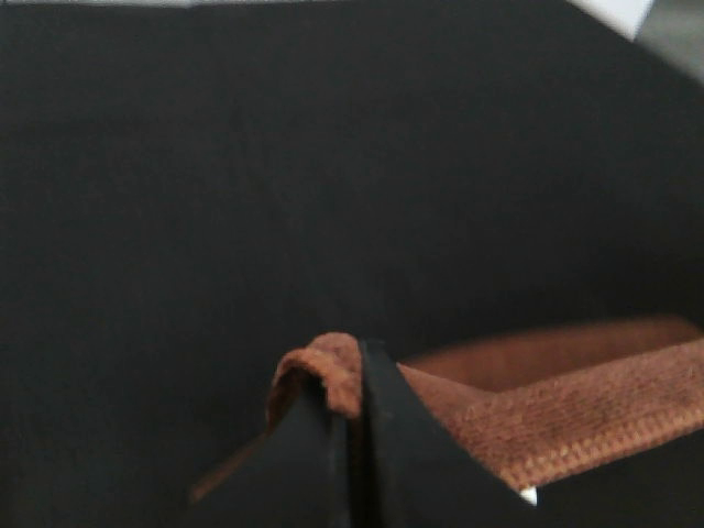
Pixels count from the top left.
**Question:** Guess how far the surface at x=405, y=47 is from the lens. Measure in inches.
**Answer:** roughly 24.4 inches

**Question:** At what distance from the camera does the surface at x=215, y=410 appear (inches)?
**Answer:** roughly 12.3 inches

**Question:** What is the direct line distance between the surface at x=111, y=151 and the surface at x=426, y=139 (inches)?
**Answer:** roughly 10.9 inches

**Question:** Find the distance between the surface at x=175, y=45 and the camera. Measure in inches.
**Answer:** roughly 22.3 inches

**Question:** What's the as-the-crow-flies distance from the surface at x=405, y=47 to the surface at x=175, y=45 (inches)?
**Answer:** roughly 9.9 inches

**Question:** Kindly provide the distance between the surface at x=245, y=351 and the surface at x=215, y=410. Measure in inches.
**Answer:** roughly 1.6 inches

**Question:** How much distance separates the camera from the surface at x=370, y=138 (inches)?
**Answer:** roughly 19.8 inches

